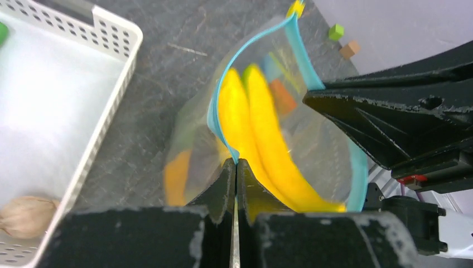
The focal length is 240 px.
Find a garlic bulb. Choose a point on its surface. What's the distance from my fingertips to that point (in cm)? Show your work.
Where the fingertips would meet: at (237, 164), depth ≈ 14.9 cm
Garlic bulb: at (27, 214), depth ≈ 25.3 cm
Ahead = object depth - fingertip depth = 25.3 - 14.9 = 10.4 cm
Right of the fingertips ≈ -22.4 cm
Down from the fingertips ≈ 6.6 cm
Distance = √(ahead² + right² + down²) = √(10.4² + (-22.4)² + 6.6²) = 25.6 cm
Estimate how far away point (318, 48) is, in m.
0.56
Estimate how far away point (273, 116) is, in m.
0.22
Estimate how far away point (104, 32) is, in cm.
32.3
